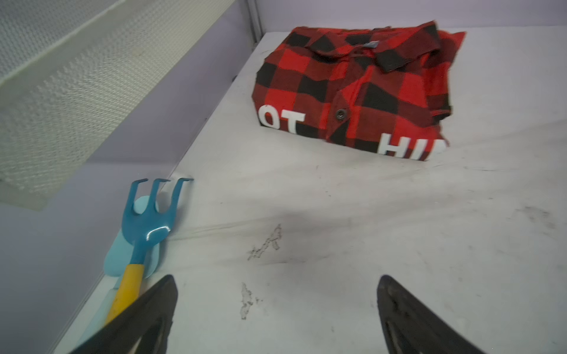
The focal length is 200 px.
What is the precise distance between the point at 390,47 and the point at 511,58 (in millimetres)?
183

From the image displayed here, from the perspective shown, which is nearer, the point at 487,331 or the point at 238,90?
the point at 487,331

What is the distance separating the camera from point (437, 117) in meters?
0.231

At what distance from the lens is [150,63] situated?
5.99 inches

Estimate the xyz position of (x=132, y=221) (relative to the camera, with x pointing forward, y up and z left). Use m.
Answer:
(0.233, -0.052, 0.173)

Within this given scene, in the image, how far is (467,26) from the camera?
1.134ft

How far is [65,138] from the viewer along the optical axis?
11.5cm

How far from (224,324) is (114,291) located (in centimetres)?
12.0

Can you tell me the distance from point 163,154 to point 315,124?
9.08 inches

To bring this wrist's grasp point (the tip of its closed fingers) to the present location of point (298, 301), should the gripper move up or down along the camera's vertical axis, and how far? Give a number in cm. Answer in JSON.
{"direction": "down", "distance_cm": 5.8}

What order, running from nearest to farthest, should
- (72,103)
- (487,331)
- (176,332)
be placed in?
(72,103) < (487,331) < (176,332)

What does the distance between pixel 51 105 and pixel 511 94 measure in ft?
1.444

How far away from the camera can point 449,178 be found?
0.212 metres

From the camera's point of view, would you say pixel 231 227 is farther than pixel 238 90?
No

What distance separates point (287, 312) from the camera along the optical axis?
180 millimetres

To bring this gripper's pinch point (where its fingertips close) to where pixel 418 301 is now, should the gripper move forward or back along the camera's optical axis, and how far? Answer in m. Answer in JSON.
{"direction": "back", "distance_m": 0.019}

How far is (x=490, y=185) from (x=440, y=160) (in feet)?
0.154

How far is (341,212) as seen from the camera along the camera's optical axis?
21.7cm

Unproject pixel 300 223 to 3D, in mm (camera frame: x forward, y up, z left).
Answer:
(219, -50, -22)

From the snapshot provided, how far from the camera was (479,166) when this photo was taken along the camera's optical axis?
21.3cm

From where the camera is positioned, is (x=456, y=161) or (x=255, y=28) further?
(x=255, y=28)

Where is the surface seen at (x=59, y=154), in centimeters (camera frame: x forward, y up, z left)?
(11.6, 1.1, 12.9)

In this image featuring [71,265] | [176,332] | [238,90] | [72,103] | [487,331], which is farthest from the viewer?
[238,90]

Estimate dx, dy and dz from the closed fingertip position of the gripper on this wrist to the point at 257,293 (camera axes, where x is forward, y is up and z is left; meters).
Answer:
(0.099, -0.057, 0.021)

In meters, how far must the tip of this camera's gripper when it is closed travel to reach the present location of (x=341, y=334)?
0.114

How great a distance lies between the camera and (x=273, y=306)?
0.184m
